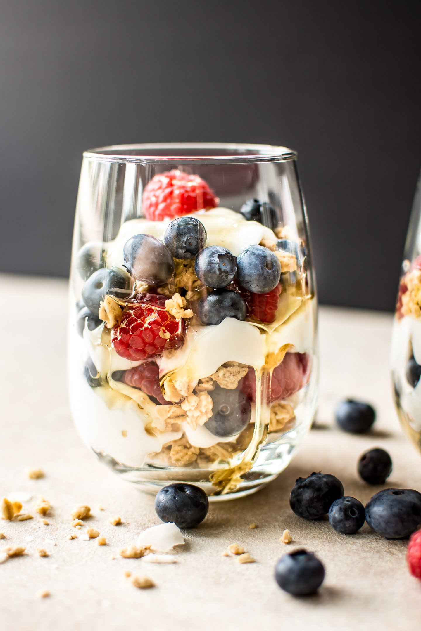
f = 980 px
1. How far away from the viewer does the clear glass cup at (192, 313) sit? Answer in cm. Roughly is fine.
29 cm
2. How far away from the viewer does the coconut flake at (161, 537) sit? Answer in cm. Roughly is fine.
30 cm
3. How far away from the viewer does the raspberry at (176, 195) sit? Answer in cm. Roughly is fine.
31 cm
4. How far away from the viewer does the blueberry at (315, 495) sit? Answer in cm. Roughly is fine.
31 cm
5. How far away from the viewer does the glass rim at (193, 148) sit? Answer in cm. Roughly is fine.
35 cm
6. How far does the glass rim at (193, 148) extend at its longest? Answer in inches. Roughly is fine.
3 in
